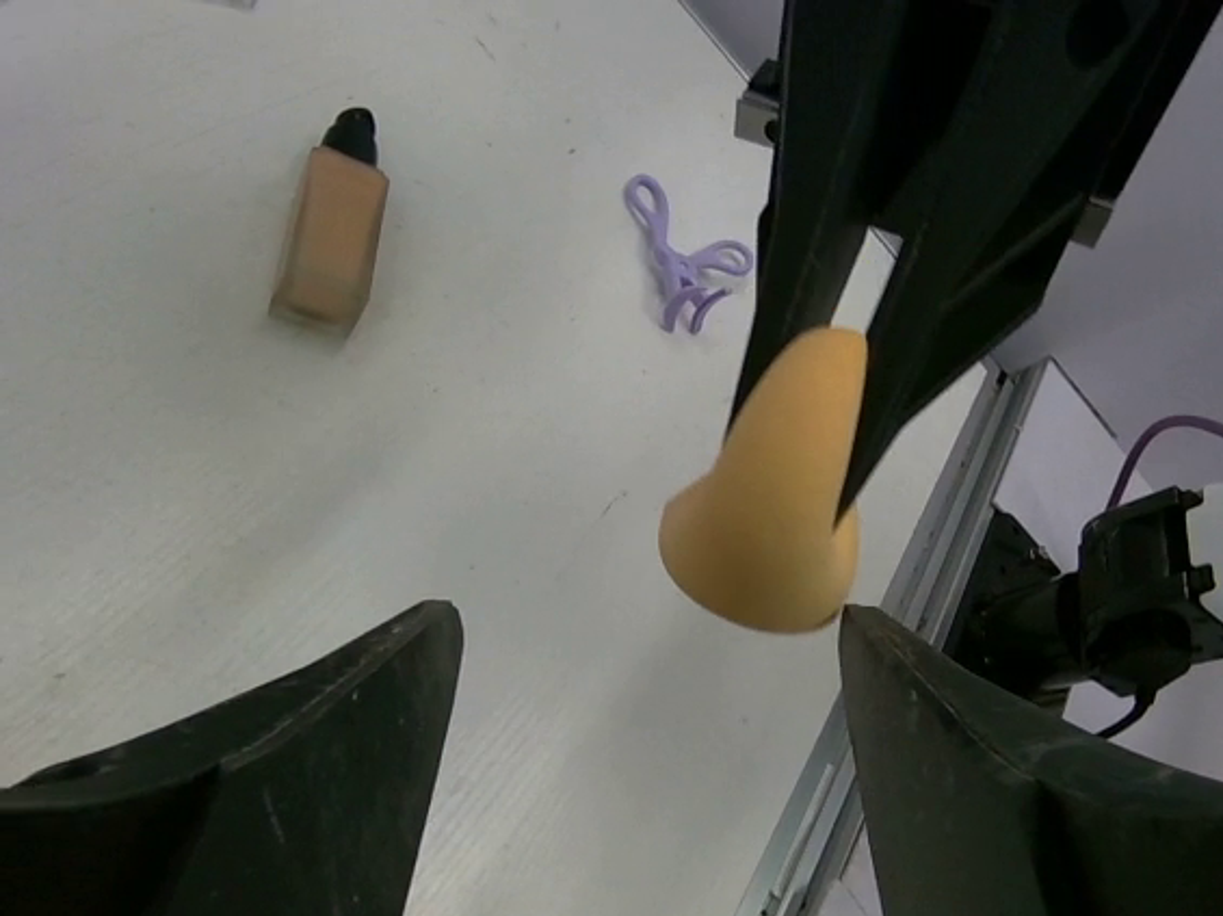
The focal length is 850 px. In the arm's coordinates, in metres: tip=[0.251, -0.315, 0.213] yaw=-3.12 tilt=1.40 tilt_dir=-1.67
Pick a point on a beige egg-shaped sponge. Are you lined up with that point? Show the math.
Beige egg-shaped sponge: pixel (758, 551)
Where the gripper would land if lowered straight down: (645, 623)
Offset right in the image ≈ 0.000 m
Offset up in the image ≈ 0.002 m
Image right, in the arm's axes = (cos(yaw), sin(yaw)) = (cos(-3.12), sin(-3.12)) = (-1.000, -0.022)
Image up, in the arm's axes = (-sin(yaw), cos(yaw)) = (0.022, -1.000)
Move = offset right * image right + offset up * image up = 0.000 * (-1.000, -0.022) + 0.002 * (0.022, -1.000) = (0.000, -0.002) m
Target = tip + move = (0.251, -0.315) + (0.000, -0.002) = (0.251, -0.317) m
Length of the move = sqrt(0.000^2 + (-0.002)^2) = 0.002 m
Lined up (within 0.02 m)? 0.002 < 0.02, so yes
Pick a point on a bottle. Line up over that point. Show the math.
Bottle: pixel (338, 211)
Where the gripper would land if lowered straight down: (645, 623)
Offset right in the image ≈ -0.052 m
Offset up in the image ≈ 0.209 m
Image right, in the arm's axes = (cos(yaw), sin(yaw)) = (cos(-3.12), sin(-3.12)) = (-1.000, -0.022)
Image up, in the arm's axes = (-sin(yaw), cos(yaw)) = (0.022, -1.000)
Move = offset right * image right + offset up * image up = -0.052 * (-1.000, -0.022) + 0.209 * (0.022, -1.000) = (0.057, -0.208) m
Target = tip + move = (0.251, -0.315) + (0.057, -0.208) = (0.308, -0.523) m
Length of the move = sqrt(0.057^2 + (-0.208)^2) = 0.216 m
Lined up before the move (within 0.02 m)? 0.216 >= 0.02, so no
